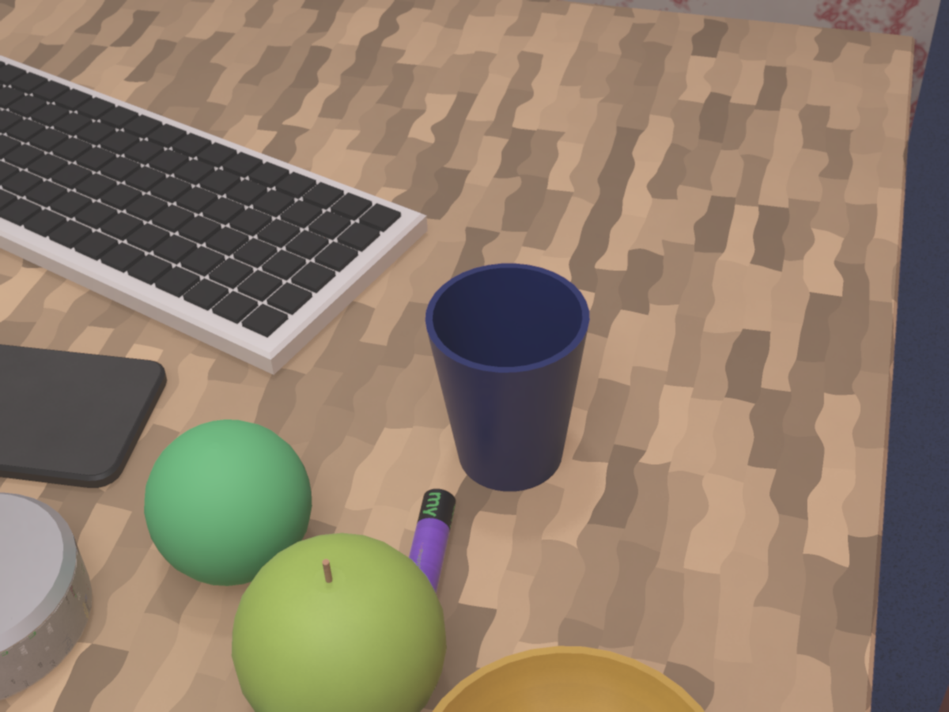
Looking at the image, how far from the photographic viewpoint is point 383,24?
87.6cm

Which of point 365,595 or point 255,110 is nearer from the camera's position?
point 365,595

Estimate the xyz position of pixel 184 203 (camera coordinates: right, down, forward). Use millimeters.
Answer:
(-156, -82, 708)

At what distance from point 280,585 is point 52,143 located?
400 mm

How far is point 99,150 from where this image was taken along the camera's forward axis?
2.455 ft

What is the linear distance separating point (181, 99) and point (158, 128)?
0.198 ft

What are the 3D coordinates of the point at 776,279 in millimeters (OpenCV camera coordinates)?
(154, -39, 672)

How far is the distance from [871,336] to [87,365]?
379 mm

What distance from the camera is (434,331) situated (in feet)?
1.738

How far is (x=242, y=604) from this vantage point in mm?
467

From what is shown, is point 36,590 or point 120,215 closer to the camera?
point 36,590

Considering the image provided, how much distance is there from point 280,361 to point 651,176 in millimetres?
244

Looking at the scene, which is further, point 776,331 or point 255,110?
point 255,110

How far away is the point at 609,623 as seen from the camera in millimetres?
523

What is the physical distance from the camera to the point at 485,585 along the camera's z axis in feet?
1.767

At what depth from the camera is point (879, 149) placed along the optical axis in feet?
2.466

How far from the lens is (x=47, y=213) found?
2.318ft

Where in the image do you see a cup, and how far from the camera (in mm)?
(508, 403), 526 mm

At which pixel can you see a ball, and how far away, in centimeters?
(226, 501), 49.9 centimeters
